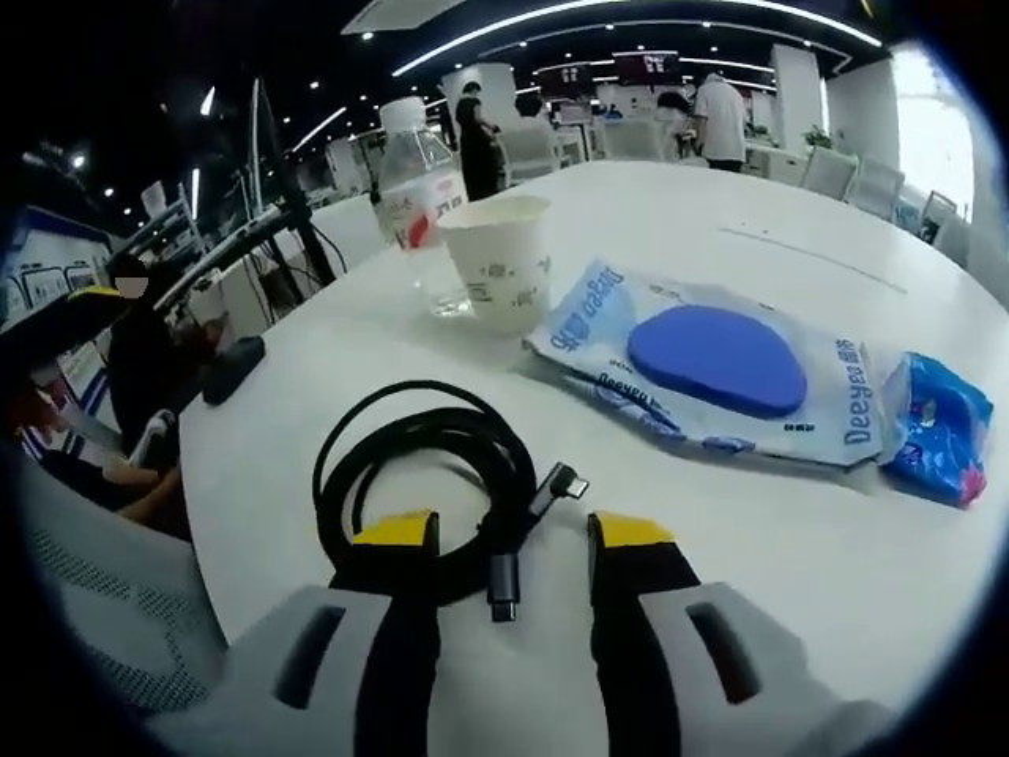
Question: Could you tell me the width of the white paper cup at pixel x=498, y=253?
(A) 2.3 inches (B) 1.2 inches
Answer: A

Question: distance camera the white paper cup at pixel x=498, y=253
(A) 7.2 inches (B) 1.5 inches (C) 3.3 inches
Answer: A

